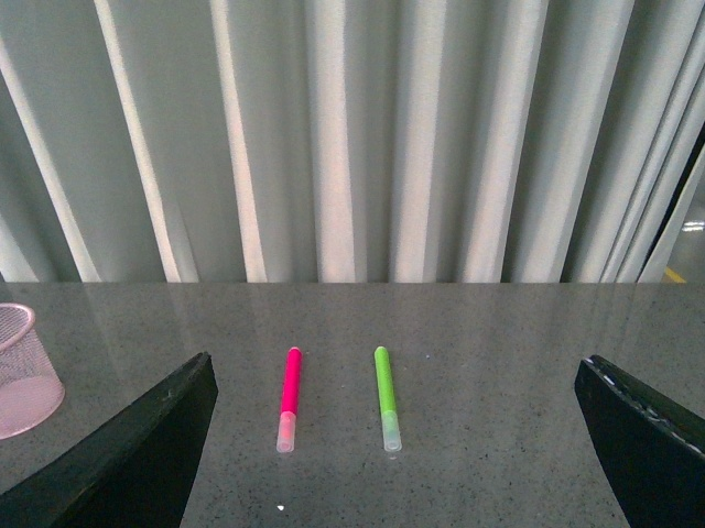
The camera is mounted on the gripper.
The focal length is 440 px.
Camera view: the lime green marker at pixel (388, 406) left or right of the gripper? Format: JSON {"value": "right"}
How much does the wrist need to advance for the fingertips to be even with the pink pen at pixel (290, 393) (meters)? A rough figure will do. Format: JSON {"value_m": 0.25}
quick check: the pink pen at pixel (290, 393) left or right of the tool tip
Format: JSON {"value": "left"}
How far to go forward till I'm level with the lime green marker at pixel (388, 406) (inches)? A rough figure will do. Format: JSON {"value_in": 9}
